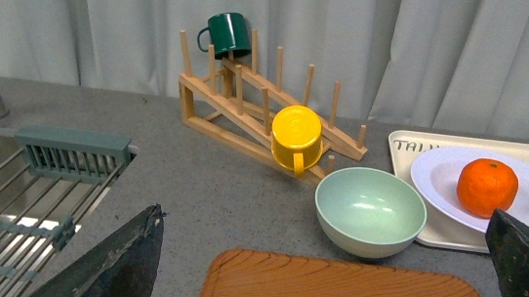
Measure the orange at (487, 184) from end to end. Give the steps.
Actual size ≈ 8.0 cm
Endpoints: (473, 214), (499, 161)
Apparent size = √((499 - 473)² + (214 - 161)²) = 59 px
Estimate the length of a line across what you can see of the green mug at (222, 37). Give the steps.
Actual size ≈ 7.3 cm
Endpoints: (221, 14), (224, 55)
Apparent size = √((224 - 221)² + (55 - 14)²) = 41 px
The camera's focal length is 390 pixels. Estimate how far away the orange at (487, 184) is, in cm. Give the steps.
Depth = focal length × actual size / apparent size = 390 × 8.0 / 59 = 52.9 cm
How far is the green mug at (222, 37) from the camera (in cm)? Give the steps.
Depth = focal length × actual size / apparent size = 390 × 7.3 / 41 = 69.4 cm
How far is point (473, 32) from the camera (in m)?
0.648
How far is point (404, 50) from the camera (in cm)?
67.6
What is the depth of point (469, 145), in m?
0.717
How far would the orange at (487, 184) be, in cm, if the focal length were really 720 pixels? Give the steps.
Depth = focal length × actual size / apparent size = 720 × 8.0 / 59 = 97.6 cm
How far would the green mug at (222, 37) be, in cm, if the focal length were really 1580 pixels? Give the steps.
Depth = focal length × actual size / apparent size = 1580 × 7.3 / 41 = 281.3 cm
